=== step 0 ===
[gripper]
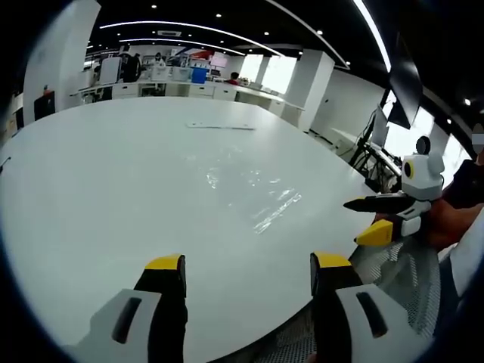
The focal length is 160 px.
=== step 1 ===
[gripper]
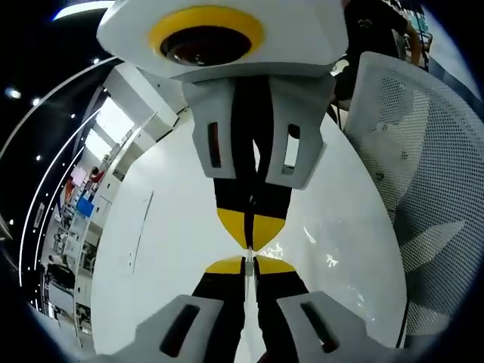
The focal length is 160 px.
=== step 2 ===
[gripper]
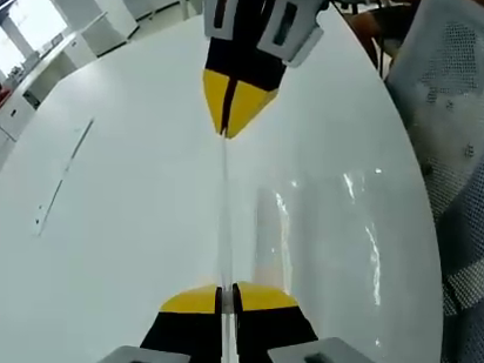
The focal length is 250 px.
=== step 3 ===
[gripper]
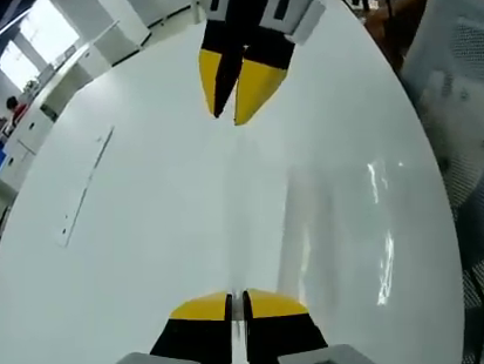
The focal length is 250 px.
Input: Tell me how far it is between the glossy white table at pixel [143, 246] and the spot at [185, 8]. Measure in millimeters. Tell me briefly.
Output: roughly 4680 mm
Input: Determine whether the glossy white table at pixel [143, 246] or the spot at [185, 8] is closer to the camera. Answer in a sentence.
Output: Pretty sure it's the glossy white table at pixel [143, 246].
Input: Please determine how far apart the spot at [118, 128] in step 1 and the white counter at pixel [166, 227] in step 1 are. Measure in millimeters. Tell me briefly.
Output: roughly 5333 mm
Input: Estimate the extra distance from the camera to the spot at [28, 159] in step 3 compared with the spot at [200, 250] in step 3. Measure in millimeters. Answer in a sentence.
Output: The spot at [28, 159] in step 3 is farther by 1305 mm.
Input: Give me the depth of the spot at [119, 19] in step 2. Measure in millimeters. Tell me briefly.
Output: About 2944 mm from the camera.
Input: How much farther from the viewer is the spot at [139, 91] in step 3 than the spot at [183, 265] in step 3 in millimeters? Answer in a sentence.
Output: That's about 304 mm.
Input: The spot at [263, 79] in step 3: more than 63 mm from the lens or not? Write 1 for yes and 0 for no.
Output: 1
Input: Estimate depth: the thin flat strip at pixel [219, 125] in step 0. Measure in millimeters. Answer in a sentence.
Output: It's 596 mm away.
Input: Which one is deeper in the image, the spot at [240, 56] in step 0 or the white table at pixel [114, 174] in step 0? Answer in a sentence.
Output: The spot at [240, 56] in step 0 is further away.
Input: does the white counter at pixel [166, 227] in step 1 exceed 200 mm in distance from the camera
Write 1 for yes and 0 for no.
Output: 1
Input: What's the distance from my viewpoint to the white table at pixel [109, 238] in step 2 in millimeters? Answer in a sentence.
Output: It's roughly 288 mm from the lens.
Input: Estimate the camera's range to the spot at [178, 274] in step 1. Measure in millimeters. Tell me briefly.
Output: Depth: 255 mm.
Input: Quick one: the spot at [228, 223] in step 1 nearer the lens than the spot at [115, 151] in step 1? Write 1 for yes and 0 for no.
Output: 1
